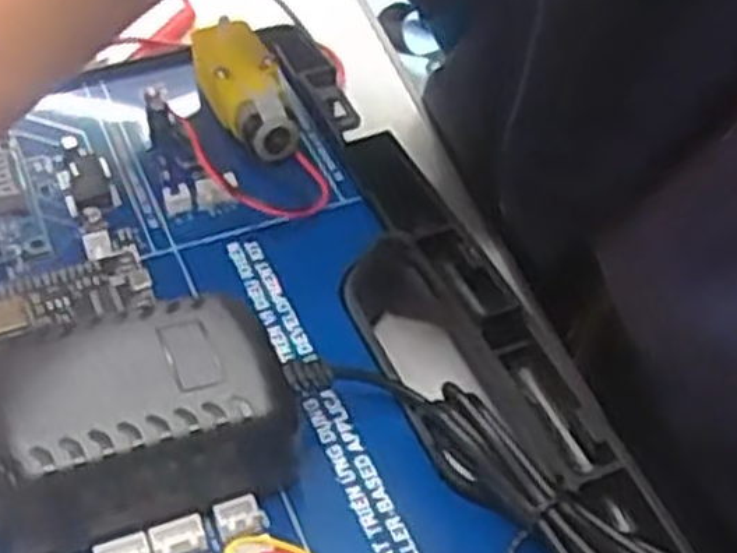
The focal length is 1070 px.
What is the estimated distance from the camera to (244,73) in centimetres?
36.2

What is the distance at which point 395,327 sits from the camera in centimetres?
36.2

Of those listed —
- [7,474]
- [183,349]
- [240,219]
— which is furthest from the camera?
[240,219]

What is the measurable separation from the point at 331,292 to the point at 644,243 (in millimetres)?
94

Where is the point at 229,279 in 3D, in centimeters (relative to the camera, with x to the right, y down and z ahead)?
(-4.3, 0.1, 32.5)

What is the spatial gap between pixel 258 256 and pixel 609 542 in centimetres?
14.0

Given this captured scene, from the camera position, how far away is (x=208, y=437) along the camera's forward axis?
0.812 feet

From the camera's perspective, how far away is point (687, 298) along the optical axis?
27.2cm

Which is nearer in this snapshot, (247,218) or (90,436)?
(90,436)

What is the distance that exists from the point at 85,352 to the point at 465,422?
0.315 ft

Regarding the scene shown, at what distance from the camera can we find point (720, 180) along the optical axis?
251 mm

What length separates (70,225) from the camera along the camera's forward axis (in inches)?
13.49

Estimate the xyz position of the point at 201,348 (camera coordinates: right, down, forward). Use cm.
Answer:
(-4.1, 1.8, 25.9)

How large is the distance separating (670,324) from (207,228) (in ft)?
0.474

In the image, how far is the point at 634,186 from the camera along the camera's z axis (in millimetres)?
272

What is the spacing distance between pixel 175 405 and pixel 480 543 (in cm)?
8.2

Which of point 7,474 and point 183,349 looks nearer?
point 7,474

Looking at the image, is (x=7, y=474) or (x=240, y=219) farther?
(x=240, y=219)

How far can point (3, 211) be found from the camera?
336 millimetres

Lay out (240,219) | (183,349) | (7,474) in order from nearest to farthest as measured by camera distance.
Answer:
(7,474)
(183,349)
(240,219)

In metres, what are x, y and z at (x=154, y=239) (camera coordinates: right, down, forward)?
(-0.069, -0.012, 0.335)

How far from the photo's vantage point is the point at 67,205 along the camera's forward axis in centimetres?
34.7

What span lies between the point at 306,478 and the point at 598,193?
107 millimetres
